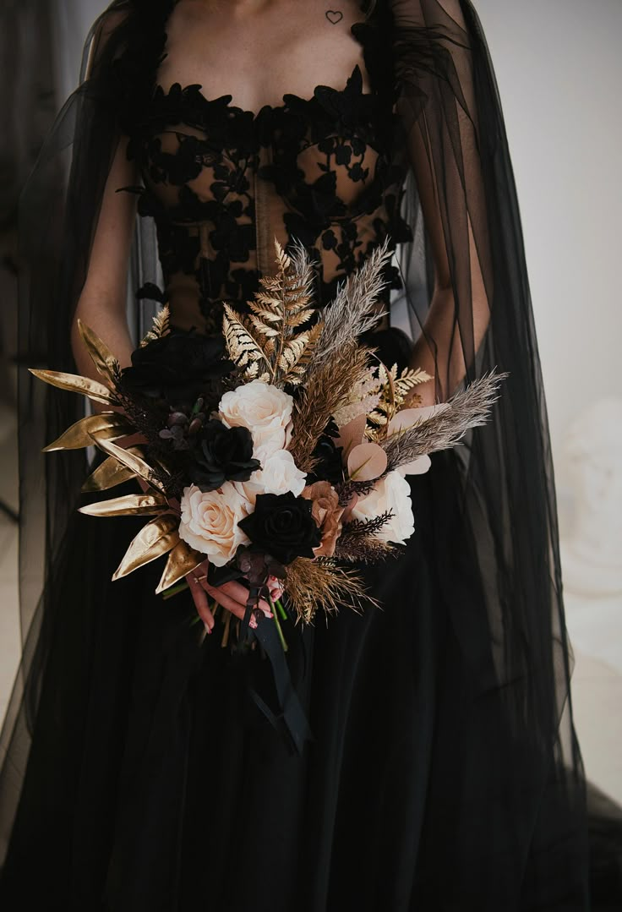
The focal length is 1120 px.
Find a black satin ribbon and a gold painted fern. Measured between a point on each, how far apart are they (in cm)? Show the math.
Black satin ribbon: pixel (277, 659), depth ≈ 116.1 cm
Gold painted fern: pixel (275, 327), depth ≈ 113.1 cm
Offset across the image ≈ 34.2 cm
Depth offset = 116.1 − 113.1 = 3.0 cm
Total distance = √(offset across the image² + depth offset²) = √(34.2² + 3.0²) = 34.3 cm
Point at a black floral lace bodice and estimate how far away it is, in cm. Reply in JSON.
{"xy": [264, 185], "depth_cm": 140.7}
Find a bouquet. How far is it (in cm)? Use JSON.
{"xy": [269, 439], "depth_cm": 104.3}
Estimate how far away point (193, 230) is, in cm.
143.3
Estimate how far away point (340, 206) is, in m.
1.39
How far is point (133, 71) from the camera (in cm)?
141.2
